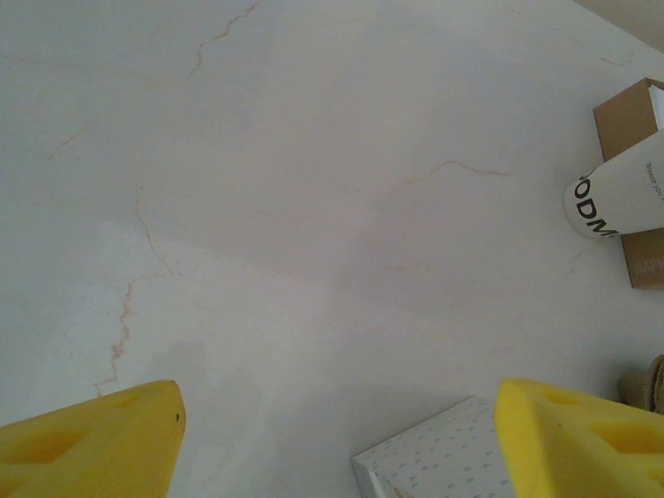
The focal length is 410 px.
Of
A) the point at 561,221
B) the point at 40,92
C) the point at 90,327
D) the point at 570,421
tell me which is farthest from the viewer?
the point at 561,221

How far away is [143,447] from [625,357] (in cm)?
43.4

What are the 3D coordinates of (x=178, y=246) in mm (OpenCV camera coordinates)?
(-100, -1, 266)

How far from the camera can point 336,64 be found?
34.7 cm

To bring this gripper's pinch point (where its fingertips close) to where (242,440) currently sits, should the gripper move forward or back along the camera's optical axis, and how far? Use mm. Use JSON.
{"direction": "forward", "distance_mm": 157}

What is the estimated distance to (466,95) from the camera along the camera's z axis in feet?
1.282

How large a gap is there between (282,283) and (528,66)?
361 mm

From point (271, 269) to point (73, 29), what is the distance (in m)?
0.215

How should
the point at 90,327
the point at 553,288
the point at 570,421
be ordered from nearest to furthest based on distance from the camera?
the point at 570,421
the point at 90,327
the point at 553,288

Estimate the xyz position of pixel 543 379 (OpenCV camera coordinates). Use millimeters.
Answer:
(176, 109, 338)

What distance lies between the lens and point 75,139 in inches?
10.29

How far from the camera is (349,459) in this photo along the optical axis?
26.9 centimetres

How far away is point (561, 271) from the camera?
14.78 inches

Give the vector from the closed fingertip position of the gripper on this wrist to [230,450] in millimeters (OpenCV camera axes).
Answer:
(-63, 88, 153)

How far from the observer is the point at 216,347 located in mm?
259

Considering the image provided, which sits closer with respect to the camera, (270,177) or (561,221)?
(270,177)

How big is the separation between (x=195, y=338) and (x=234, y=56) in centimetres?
21.5

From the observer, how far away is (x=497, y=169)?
0.380 m

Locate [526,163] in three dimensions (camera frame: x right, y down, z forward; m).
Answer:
(0.189, -0.083, 0.395)

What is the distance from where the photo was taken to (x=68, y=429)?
7.2 cm

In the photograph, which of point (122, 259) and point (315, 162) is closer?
point (122, 259)

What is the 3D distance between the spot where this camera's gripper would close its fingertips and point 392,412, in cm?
21.4

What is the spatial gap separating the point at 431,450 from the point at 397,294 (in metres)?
0.111

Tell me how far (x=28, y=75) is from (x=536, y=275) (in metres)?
0.417

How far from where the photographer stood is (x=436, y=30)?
15.74 inches

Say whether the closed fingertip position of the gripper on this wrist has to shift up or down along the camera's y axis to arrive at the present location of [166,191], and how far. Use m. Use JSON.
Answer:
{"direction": "up", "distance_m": 0.073}

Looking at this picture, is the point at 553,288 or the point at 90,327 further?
the point at 553,288
